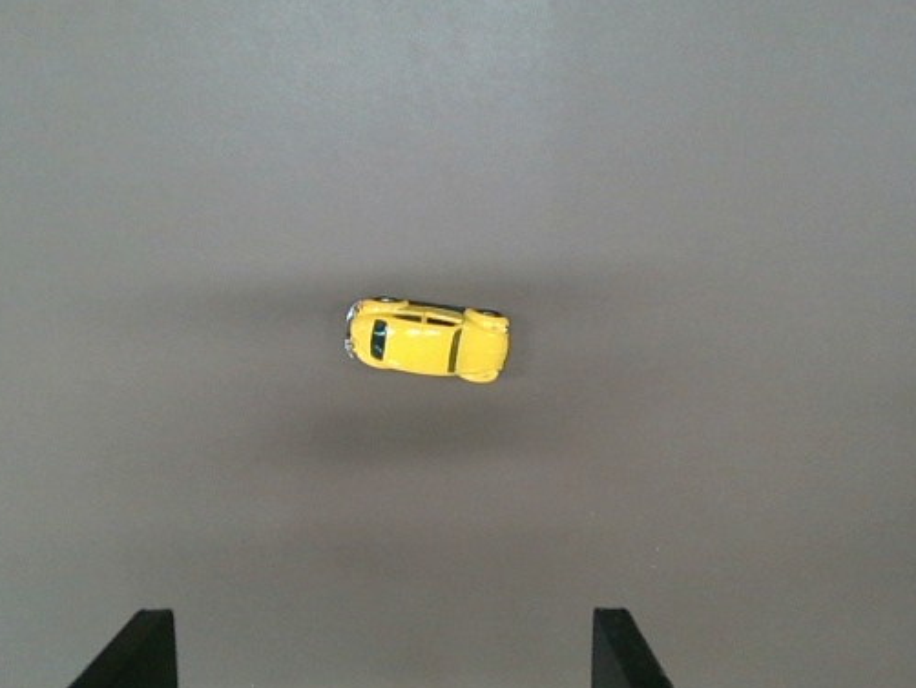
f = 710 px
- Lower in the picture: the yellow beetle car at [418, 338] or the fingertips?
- The fingertips are lower in the picture.
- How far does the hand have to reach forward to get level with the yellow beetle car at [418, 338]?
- Along the gripper's pointing direction, the yellow beetle car at [418, 338] lies ahead of the fingertips by 0.294m.
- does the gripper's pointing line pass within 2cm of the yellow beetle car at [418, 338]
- no
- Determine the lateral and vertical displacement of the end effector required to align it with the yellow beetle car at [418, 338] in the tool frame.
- To line the gripper up with the yellow beetle car at [418, 338] in its own frame, it should move 0.002m right and 0.048m up.
